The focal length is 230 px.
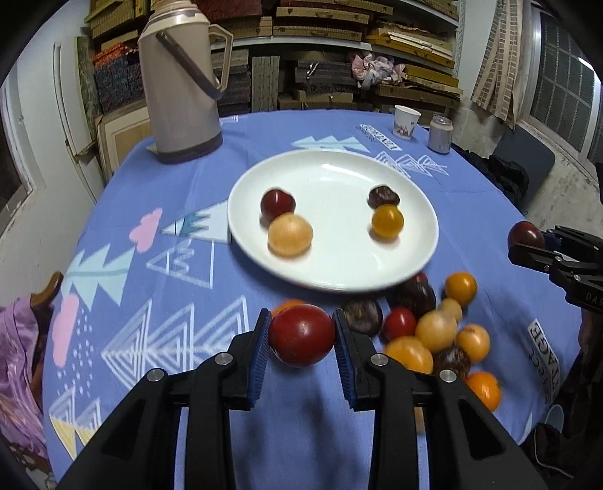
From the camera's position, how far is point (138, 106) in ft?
3.032

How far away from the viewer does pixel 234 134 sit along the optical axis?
49.6 cm

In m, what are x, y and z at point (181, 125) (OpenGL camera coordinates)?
(-0.233, 0.237, -0.368)

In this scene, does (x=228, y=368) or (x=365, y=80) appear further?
(x=365, y=80)

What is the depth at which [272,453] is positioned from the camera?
0.119 meters

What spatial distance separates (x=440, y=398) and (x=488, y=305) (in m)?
0.241

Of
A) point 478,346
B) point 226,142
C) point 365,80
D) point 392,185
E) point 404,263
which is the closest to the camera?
point 478,346

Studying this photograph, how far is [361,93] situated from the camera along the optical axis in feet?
4.168

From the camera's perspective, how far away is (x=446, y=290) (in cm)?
20.8

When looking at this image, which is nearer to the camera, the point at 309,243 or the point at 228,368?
the point at 228,368

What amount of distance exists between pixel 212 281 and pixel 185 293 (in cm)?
3.2

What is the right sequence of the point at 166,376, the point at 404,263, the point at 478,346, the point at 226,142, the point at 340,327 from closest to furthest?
1. the point at 166,376
2. the point at 340,327
3. the point at 478,346
4. the point at 404,263
5. the point at 226,142

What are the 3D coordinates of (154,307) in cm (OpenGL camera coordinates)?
(-15.3, -6.2, -19.9)

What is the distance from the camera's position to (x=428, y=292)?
0.579 ft

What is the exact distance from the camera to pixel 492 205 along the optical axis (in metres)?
0.355

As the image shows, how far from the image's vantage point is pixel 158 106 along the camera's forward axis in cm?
32.6

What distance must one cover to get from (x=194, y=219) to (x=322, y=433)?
0.287 meters

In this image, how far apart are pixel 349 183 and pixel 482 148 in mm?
1642

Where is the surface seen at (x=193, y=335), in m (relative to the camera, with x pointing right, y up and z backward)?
(-0.099, -0.081, -0.183)

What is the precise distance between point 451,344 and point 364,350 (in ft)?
0.438

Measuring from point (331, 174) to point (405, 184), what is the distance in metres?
0.115

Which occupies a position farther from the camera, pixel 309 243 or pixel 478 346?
pixel 309 243

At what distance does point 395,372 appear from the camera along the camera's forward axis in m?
0.065
